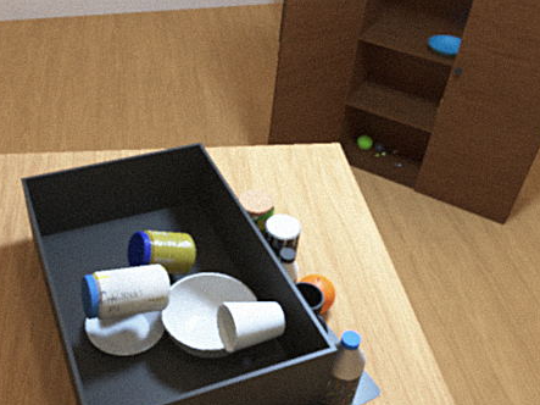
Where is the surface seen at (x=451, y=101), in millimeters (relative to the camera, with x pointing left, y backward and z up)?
(-736, -2741, 412)

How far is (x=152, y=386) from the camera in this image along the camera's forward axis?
3.699 feet

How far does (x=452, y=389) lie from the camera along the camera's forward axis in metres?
2.252

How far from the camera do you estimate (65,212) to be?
1.369 m

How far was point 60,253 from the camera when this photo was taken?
134.9cm

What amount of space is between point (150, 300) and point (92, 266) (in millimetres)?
276

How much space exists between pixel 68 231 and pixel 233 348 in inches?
21.15

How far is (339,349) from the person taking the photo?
1063mm

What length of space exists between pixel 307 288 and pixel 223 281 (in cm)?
16.6

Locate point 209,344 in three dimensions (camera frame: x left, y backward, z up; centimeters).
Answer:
(11.6, -120.6, -27.0)

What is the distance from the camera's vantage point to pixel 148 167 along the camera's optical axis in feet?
4.577

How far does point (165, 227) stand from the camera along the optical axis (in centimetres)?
144.6

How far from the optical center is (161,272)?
113.5 centimetres

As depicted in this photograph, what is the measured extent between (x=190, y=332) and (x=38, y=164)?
0.668 meters

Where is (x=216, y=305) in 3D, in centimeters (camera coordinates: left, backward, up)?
(10.8, -126.7, -20.5)

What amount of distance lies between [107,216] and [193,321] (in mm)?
351

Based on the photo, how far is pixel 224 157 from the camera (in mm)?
1678
